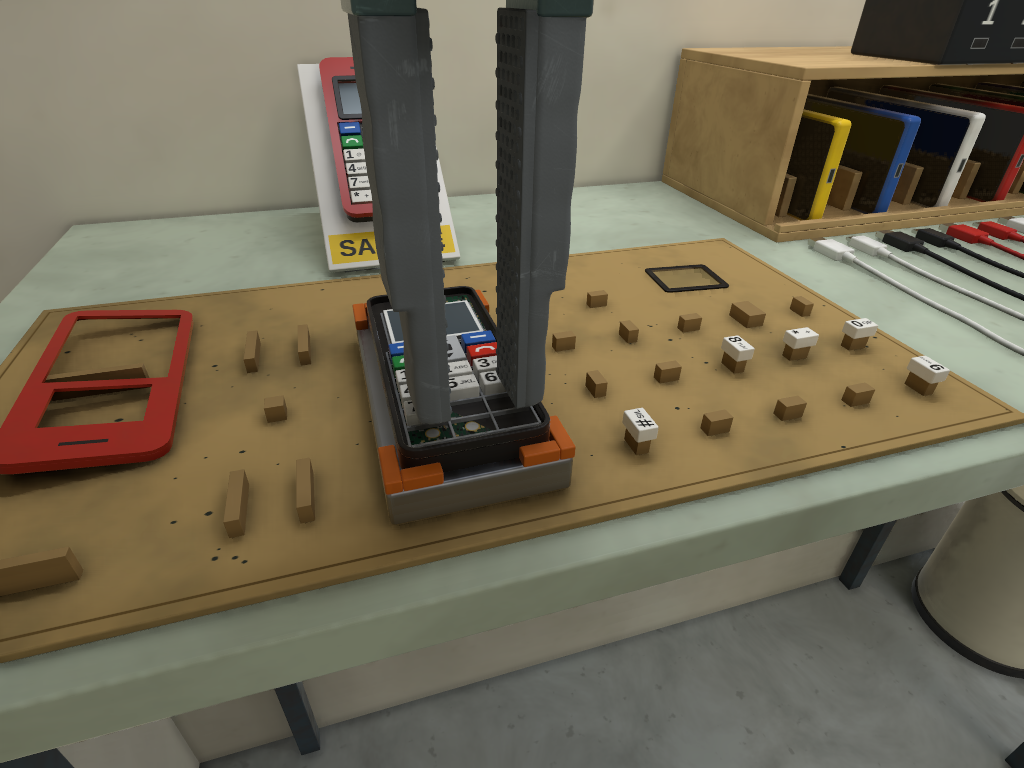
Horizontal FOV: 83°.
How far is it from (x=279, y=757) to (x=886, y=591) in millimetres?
1195

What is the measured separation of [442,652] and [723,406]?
32.94 inches

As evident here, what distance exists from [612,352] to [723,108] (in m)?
0.310

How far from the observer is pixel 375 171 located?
149 mm

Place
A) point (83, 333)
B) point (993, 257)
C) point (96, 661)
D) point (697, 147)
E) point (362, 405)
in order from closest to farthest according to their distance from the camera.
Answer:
point (96, 661), point (362, 405), point (83, 333), point (993, 257), point (697, 147)

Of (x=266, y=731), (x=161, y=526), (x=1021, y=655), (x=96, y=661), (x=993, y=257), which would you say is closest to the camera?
(x=96, y=661)

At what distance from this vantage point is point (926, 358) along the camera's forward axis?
27.7cm

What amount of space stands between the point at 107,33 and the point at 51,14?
3.2 cm

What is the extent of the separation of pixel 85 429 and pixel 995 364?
0.437 metres

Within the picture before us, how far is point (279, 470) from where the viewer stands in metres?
0.228

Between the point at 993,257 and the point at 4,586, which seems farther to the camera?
the point at 993,257

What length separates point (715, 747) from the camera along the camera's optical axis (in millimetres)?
948

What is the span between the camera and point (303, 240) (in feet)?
1.464

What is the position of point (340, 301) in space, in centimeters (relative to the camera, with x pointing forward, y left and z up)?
(35.1, 10.4, 5.0)

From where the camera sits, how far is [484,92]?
50.7 cm

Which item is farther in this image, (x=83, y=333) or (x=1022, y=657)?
(x=1022, y=657)

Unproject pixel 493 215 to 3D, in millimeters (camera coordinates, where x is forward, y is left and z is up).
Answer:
(502, 16, 146)

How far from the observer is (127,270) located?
39.5 centimetres

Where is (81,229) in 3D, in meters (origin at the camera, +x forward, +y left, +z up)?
(0.460, 0.342, 0.123)

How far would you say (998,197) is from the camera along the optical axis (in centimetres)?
51.1

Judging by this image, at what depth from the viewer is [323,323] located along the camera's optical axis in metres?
0.328

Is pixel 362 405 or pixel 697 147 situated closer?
pixel 362 405

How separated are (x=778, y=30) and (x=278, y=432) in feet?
1.942
